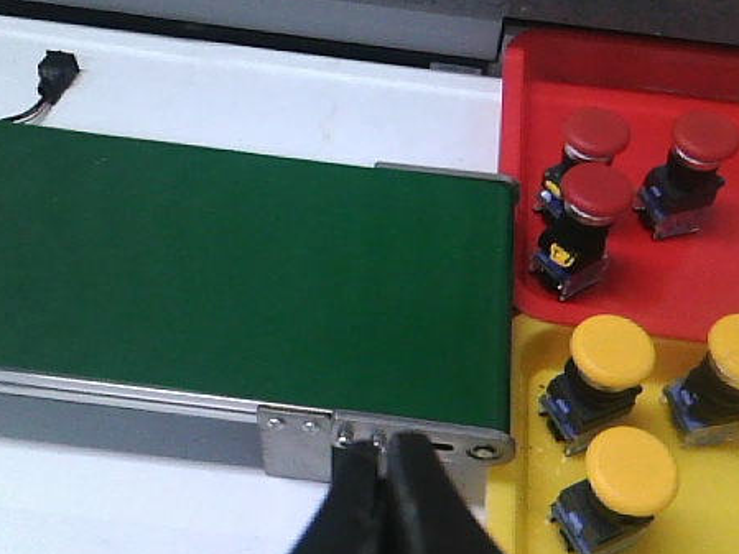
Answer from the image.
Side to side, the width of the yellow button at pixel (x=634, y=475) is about 3.6 cm.
